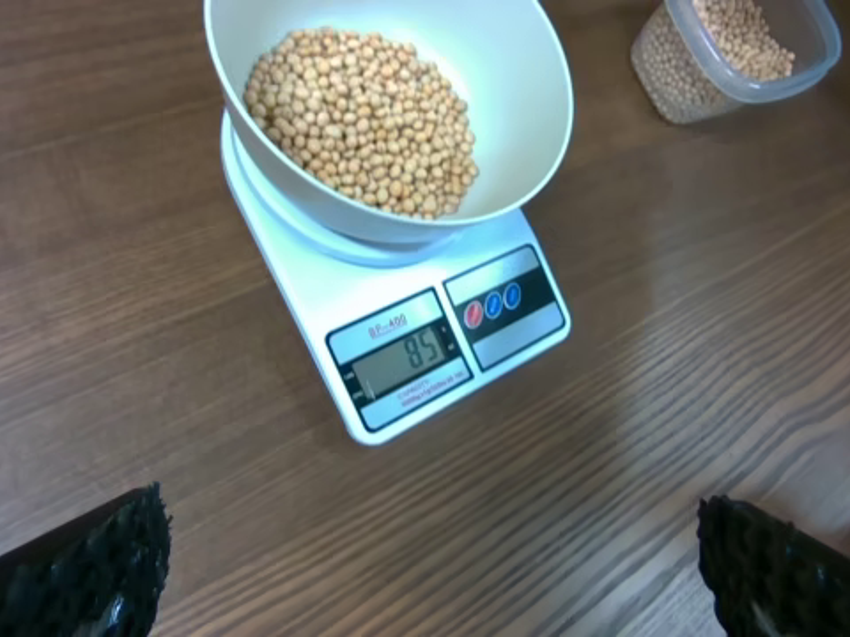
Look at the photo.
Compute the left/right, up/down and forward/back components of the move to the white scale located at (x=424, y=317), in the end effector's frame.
left: 12 mm, then down: 62 mm, then forward: 206 mm
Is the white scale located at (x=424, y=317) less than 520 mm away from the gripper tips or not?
yes
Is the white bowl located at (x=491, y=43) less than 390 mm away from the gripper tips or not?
yes
